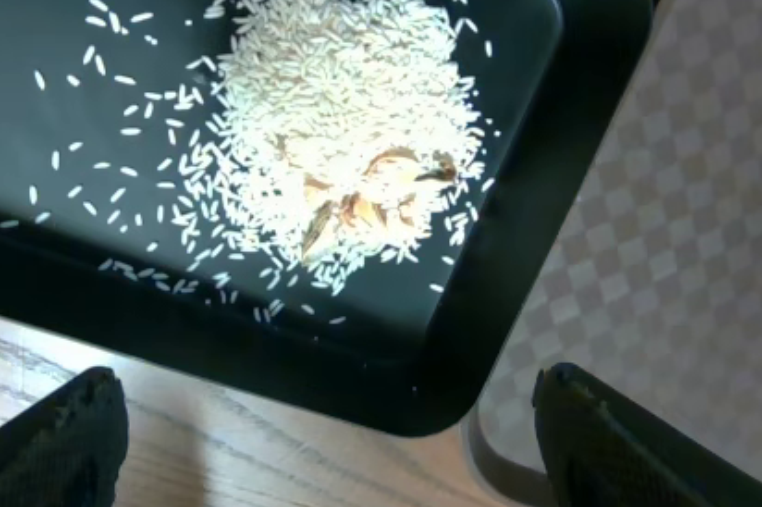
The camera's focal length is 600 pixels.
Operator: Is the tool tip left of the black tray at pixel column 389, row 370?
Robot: Yes.
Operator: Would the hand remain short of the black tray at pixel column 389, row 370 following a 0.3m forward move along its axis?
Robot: No.
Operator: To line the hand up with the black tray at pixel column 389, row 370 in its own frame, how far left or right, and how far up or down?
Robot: 0.027m right; 0.108m down.
